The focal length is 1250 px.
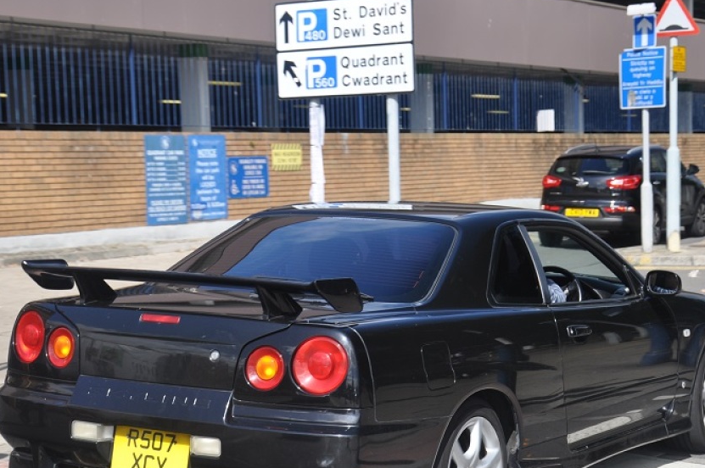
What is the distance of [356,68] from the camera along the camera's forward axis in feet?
36.8

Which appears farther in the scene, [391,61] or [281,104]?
[281,104]

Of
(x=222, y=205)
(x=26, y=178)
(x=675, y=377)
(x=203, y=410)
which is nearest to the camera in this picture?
(x=203, y=410)

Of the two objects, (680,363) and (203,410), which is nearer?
(203,410)

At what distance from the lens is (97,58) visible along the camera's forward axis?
20.4 meters

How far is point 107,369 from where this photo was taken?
5.22 m

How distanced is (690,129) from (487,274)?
35716 mm

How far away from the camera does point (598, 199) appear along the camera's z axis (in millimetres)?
21480

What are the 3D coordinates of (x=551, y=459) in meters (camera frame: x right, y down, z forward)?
(0.94, 1.06, 5.88)

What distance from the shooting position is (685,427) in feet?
23.7

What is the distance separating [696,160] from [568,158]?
58.3 ft

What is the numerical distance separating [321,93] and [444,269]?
19.7 feet

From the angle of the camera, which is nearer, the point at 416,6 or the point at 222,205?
the point at 222,205

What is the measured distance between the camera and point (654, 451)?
757cm

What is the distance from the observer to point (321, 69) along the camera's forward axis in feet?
37.5

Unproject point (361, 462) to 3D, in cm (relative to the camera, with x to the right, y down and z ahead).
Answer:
(4, 87, 473)

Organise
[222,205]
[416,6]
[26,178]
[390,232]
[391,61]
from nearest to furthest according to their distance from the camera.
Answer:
[390,232] → [391,61] → [26,178] → [222,205] → [416,6]

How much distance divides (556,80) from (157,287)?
94.4 feet

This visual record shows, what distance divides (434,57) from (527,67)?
15.0 ft

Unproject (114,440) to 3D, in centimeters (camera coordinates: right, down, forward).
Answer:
(-98, 85, 512)

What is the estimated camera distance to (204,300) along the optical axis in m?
5.41

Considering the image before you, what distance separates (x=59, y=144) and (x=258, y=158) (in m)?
4.75

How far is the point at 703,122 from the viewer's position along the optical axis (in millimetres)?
40929
